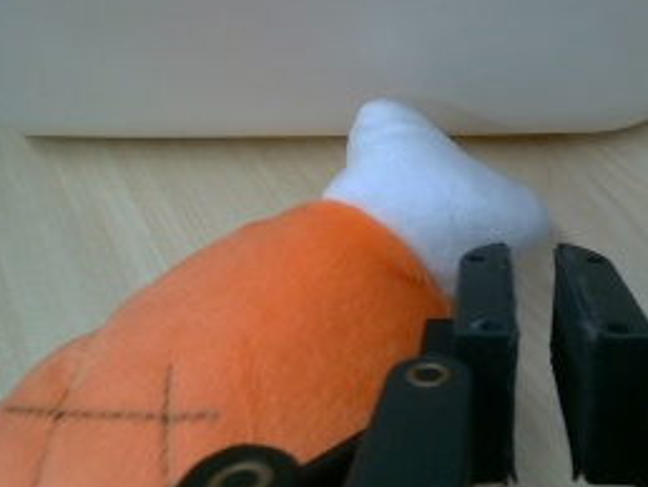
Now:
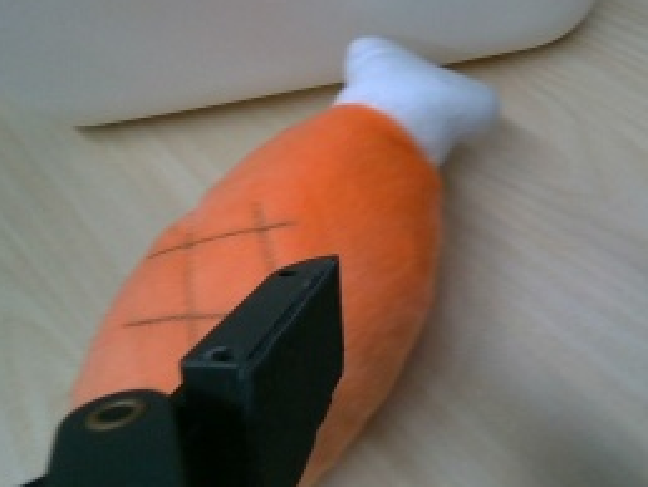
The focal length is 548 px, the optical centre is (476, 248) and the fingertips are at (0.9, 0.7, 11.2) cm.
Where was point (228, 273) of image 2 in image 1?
out of view
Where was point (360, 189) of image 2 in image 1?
[329, 363]
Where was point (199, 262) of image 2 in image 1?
[60, 456]
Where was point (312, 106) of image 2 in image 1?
[311, 159]
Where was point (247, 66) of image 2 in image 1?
[232, 103]
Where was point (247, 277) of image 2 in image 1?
out of view
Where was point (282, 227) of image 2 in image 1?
[199, 420]
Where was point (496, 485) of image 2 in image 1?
out of view
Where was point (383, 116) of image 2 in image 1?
[386, 233]
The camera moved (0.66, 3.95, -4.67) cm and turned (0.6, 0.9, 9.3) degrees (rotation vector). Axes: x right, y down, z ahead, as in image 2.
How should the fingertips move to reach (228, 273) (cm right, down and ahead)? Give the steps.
Match in image 1: out of view, so can't triangulate
Estimated depth ≈ 12.1 cm
Right of the camera = (x - centre x) × depth / focal length = (228 - 476) × 12.1 / 548 = -5.5 cm
Down from the camera = (y - centre y) × depth / focal length = (273 - 248) × 12.1 / 548 = 0.6 cm
Offset = (right, down, depth) - fingertips = (-5.5, 0.6, 12.1) - (0.9, 0.7, 11.2) = (-6.4, -0.1, 0.9) cm
Between the fingers? no
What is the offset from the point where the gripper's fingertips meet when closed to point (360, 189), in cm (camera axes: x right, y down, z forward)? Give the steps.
Match in image 1: (329, 363)
Lens distortion: small
With the camera's turn undone = (329, 363) rotated by (-0.6, -0.9, -9.3) degrees = (341, 393)
Disparity in y = 393 - 189 = 204 px
Pixels from centre = 393 - 248 = 145 px
Depth = (focal length × move down - pixels from centre × move ahead) / disparity = (548 × 3.95 - 145 × (-4.67)) / 204 = (2164.6 - (-677.15)) / 204 = 2841.75 / 204 = 13.9 cm
Right of the camera = (x - centre x) × depth / focal length = (360 - 476) × 13.9 / 548 = -2.9 cm
Down from the camera = (y - centre y) × depth / focal length = (189 - 248) × 13.9 / 548 = -1.5 cm
Offset = (right, down, depth) - fingertips = (-2.9, -1.5, 13.9) - (0.9, 0.7, 11.2) = (-3.8, -2.2, 2.7) cm
Between the fingers? no
